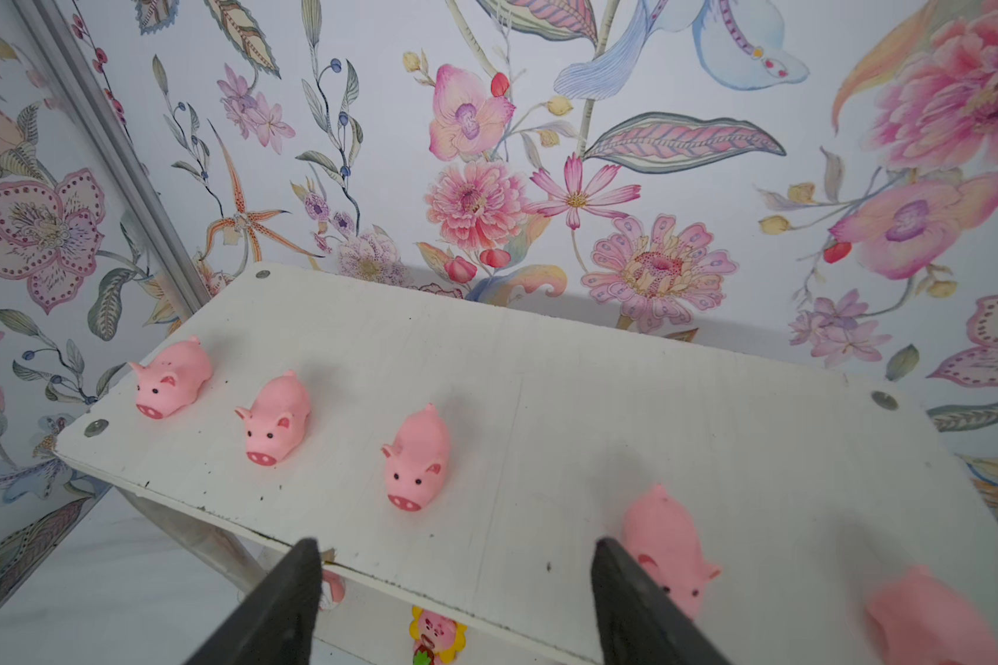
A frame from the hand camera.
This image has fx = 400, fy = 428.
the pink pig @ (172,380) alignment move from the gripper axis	left 16.9 cm, down 3.7 cm
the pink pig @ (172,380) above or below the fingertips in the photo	above
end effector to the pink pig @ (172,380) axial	13.4 cm
